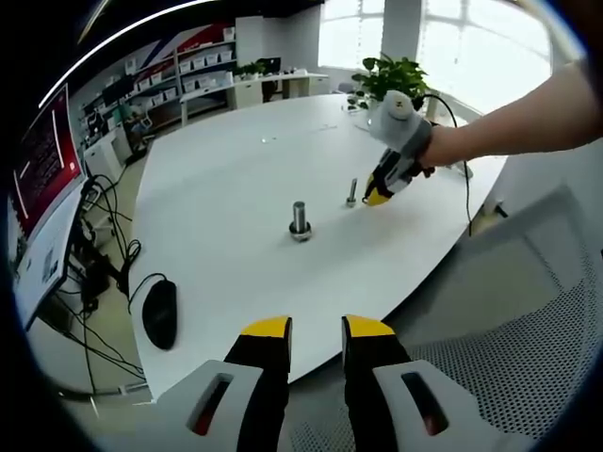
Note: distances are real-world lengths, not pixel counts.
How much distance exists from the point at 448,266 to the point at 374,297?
0.164 m

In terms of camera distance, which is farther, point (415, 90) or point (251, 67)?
point (251, 67)

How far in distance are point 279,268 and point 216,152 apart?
490mm

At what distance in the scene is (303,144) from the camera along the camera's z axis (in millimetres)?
578

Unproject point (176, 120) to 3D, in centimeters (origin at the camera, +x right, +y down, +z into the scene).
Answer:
(-343.3, -273.7, 357.5)

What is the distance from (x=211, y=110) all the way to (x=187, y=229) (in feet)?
16.317

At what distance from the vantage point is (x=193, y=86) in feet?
10.863

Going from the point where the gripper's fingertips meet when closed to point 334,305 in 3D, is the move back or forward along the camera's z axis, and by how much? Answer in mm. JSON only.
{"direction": "forward", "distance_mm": 136}

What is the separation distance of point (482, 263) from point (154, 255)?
64.8 centimetres

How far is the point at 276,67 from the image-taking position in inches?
110.69

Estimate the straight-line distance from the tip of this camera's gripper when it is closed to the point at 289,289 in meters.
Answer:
0.157

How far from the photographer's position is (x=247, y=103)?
7.913 feet

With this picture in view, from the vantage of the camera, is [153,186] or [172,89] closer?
[153,186]

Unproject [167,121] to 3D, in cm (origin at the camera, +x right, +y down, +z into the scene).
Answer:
(-366.1, -268.3, 345.0)

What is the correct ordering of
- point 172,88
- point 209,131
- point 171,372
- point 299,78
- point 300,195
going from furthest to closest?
point 172,88, point 299,78, point 209,131, point 300,195, point 171,372

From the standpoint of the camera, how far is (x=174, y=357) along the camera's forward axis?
0.615 ft

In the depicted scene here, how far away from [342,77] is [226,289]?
162.36 inches

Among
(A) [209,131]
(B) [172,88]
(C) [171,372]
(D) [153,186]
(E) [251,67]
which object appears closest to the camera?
(C) [171,372]

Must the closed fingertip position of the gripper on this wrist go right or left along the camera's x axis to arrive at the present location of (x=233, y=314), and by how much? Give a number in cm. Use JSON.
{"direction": "left", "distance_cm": 10.9}

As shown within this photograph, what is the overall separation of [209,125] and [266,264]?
0.846 m

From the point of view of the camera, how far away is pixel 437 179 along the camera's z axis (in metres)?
0.485

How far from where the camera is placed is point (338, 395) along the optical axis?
17.9 centimetres

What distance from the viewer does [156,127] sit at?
3.357m

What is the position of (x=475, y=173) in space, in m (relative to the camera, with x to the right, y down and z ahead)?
(0.610, -0.209, 0.549)

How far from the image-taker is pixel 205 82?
3414mm

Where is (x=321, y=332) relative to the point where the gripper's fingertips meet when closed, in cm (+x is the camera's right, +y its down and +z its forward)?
(1.3, 8.4, 11.0)

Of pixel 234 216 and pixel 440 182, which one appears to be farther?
pixel 440 182
